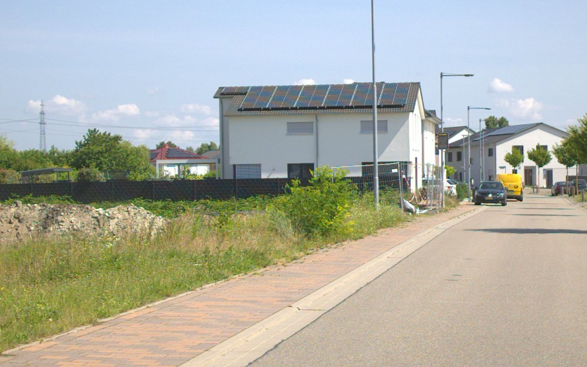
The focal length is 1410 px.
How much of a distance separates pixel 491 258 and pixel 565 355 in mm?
13260

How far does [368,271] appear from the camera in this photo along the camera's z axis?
22.0 meters

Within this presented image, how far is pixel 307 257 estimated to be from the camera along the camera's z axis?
81.6 ft

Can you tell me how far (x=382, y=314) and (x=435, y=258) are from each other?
32.6 feet

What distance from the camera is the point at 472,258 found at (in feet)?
83.2

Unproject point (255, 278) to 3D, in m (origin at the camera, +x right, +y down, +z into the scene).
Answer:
(-0.55, 1.37, 20.53)

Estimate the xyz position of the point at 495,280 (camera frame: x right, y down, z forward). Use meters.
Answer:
(2.91, 1.40, 20.29)

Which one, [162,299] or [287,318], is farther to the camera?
[162,299]

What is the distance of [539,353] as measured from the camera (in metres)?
12.3

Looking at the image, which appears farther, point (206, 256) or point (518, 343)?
point (206, 256)

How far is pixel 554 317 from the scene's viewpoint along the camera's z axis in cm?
1535

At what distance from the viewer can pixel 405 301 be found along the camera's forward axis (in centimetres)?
1700

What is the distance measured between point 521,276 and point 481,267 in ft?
6.21

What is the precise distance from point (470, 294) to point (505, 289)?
923mm

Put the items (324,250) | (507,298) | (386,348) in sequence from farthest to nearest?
(324,250), (507,298), (386,348)

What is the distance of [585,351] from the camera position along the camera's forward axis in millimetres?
12539

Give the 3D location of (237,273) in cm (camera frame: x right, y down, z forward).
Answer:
(-83, 132, 2080)

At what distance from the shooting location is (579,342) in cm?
1329

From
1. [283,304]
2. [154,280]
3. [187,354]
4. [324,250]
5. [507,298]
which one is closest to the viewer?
[187,354]

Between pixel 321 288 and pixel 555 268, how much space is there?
239 inches

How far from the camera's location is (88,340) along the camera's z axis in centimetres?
1278

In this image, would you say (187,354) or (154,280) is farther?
(154,280)

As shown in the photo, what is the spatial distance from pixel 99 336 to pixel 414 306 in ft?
15.2
